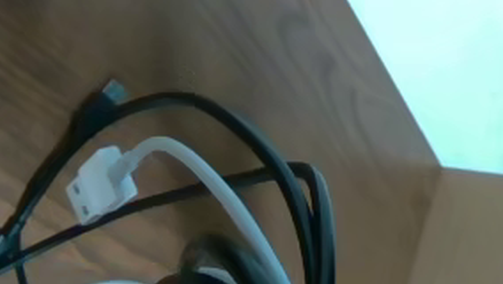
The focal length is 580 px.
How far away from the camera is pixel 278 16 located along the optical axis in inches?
20.87

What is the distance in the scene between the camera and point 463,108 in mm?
772

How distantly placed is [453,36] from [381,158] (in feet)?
0.674

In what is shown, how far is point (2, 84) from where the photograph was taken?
32.9cm

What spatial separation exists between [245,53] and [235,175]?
103 millimetres

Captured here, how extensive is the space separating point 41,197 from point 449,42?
1.540 feet

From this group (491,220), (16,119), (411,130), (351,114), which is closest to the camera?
(16,119)

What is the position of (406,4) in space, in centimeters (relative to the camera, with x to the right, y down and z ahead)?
(16.4, -14.4, 60.3)

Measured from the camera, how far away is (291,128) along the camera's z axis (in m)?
0.570

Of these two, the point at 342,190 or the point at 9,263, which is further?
the point at 342,190

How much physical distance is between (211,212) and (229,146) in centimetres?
5.8

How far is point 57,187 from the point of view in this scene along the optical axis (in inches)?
14.30

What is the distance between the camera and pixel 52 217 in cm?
36.2

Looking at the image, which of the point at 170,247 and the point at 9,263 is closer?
the point at 9,263

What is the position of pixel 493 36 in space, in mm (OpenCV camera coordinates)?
(257, -112, 596)

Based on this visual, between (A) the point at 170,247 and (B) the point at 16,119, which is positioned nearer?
(B) the point at 16,119

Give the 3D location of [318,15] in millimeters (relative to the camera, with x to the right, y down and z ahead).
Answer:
(68, -126, 584)

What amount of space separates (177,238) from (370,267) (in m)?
0.412

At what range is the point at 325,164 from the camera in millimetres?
639

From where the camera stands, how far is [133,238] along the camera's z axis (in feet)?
1.367

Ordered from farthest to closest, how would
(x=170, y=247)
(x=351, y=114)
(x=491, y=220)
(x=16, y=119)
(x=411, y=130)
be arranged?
(x=491, y=220) → (x=411, y=130) → (x=351, y=114) → (x=170, y=247) → (x=16, y=119)

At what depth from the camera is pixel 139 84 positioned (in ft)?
1.333

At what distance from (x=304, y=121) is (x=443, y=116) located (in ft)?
1.037
